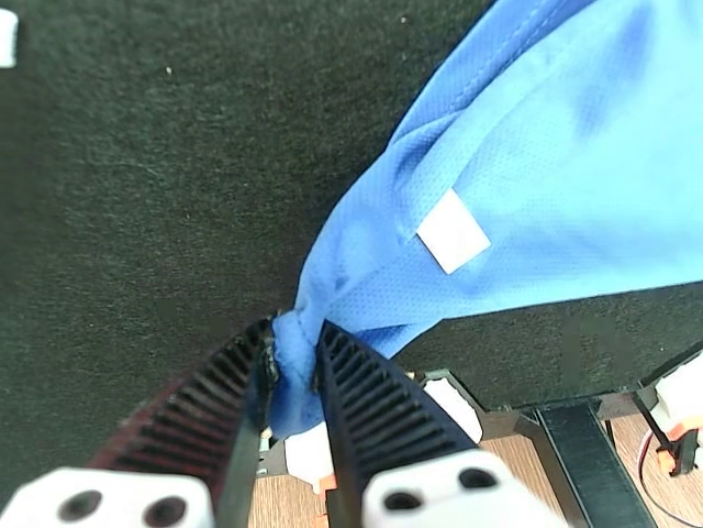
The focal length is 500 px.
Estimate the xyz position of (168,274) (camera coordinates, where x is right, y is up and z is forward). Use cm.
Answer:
(-6.2, -0.7, 18.0)

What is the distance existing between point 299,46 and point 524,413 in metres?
0.263

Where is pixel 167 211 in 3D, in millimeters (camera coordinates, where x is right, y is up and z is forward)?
(-56, 14, 162)

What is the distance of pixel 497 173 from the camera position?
0.503 feet

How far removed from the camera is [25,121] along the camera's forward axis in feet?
0.445

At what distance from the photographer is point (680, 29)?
135 mm

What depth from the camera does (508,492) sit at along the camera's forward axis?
0.242 feet

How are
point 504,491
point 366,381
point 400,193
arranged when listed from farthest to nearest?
1. point 400,193
2. point 366,381
3. point 504,491

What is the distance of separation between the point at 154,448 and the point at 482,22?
12.6 centimetres

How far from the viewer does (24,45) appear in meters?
0.122

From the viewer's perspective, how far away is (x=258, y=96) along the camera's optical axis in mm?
139

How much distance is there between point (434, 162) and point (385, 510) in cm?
10.0

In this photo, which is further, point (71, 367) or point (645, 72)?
point (71, 367)

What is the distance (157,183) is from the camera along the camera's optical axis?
15.4cm

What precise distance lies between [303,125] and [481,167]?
0.180 ft

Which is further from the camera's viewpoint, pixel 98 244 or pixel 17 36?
pixel 98 244

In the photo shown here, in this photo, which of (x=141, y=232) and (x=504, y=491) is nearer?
(x=504, y=491)

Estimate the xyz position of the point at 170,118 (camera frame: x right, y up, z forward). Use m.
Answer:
(-0.047, 0.038, 0.140)

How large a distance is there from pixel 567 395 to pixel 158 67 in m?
0.281

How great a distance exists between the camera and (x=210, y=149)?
0.486 ft

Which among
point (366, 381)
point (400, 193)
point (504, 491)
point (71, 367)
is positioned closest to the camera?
point (504, 491)

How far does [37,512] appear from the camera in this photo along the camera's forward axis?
6.9 centimetres

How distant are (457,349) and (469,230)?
0.106 metres
